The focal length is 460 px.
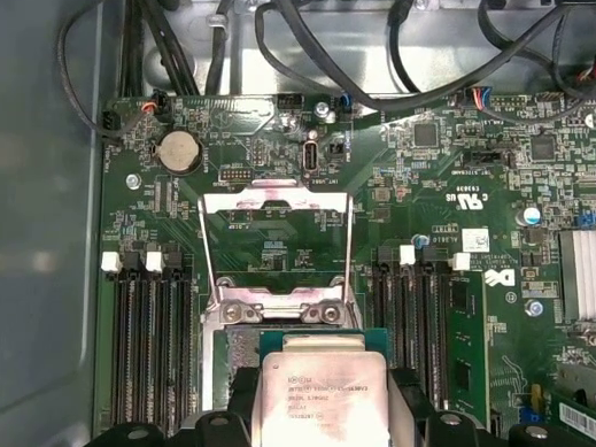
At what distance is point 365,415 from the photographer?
0.493 feet

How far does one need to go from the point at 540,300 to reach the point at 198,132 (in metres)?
0.186

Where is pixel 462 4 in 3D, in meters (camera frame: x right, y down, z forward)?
(0.091, -0.122, 0.247)

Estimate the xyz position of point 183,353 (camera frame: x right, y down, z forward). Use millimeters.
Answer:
(-55, 62, 218)

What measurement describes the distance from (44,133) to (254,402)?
5.31 inches

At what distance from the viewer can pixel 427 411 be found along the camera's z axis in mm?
119

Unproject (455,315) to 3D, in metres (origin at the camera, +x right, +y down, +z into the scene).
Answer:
(0.070, 0.041, 0.205)

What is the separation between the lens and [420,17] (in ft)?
0.806

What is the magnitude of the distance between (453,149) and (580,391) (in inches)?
4.63

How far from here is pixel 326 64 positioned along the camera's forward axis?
7.28 inches

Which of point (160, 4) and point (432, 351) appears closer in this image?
point (432, 351)

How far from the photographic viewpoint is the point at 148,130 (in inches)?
9.02

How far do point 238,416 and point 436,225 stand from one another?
14.5 cm

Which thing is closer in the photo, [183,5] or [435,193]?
[435,193]

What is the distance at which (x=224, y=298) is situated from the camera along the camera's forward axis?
0.717ft

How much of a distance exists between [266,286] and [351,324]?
4.4 cm

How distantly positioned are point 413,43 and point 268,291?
0.154 meters

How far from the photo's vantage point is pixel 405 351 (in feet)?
0.709

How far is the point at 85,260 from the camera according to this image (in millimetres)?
216

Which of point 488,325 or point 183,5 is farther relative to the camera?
point 183,5

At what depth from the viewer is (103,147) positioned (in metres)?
0.228
